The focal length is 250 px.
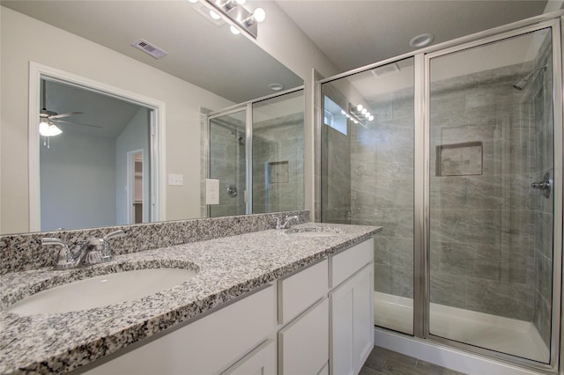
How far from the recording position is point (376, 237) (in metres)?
2.49

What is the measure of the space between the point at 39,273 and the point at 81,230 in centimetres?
16

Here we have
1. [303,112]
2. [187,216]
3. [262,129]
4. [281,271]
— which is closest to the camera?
[281,271]

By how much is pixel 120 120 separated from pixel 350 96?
207cm

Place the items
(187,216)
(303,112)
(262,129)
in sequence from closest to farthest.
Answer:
(187,216), (262,129), (303,112)

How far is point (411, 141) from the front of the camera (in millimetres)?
2242

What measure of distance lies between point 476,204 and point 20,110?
2.83 m

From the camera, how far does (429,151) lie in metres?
1.77

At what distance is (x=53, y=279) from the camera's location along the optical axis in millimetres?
612

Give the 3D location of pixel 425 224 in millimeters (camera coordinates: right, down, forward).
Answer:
(1005, 263, 1724)

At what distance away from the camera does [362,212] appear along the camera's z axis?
256 cm

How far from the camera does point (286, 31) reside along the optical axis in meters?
1.83

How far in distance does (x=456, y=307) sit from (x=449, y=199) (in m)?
0.94

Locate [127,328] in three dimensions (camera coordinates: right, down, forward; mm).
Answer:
(-234, 214, 371)

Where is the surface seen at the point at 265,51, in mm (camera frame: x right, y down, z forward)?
(-107, -890, 1605)

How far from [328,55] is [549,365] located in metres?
2.70

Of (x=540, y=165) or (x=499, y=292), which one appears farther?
(x=499, y=292)

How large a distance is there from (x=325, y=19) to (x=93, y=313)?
218 cm

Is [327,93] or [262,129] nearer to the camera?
[262,129]

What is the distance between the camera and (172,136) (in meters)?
1.07

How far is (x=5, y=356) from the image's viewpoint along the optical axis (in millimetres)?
303

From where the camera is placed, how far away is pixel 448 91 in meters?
2.16
